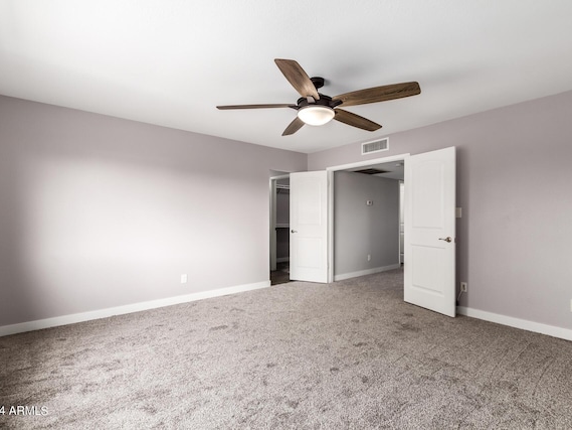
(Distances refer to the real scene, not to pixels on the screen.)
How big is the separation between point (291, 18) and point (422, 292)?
11.8 ft

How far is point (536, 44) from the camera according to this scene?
7.01ft

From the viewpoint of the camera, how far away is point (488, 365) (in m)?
2.39

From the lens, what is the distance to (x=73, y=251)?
142 inches

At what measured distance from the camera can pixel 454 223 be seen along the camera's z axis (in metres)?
3.59

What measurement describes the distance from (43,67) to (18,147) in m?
1.16

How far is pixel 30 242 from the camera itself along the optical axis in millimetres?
3394

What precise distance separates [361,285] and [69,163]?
4.62m

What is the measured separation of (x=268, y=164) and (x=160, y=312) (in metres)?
2.90

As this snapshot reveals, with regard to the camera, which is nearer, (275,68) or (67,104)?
(275,68)

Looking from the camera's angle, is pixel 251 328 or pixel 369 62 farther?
pixel 251 328

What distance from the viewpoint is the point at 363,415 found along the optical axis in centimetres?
182

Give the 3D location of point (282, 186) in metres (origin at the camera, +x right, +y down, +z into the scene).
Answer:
(-0.07, -0.75, 8.03)

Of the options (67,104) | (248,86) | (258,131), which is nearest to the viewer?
(248,86)

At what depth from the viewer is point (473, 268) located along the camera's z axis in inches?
142

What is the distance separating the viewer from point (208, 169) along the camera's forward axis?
4658 mm

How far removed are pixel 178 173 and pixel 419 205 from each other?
3.42 metres

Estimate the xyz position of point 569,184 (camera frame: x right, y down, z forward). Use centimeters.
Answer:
(289, -31, 291)

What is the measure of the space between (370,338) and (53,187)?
384 centimetres

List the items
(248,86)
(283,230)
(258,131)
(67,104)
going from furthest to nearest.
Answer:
(283,230), (258,131), (67,104), (248,86)

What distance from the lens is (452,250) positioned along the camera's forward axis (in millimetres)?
3572

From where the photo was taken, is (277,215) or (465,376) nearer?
(465,376)

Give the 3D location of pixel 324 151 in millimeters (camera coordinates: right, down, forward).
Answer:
(735, -1203, 5659)
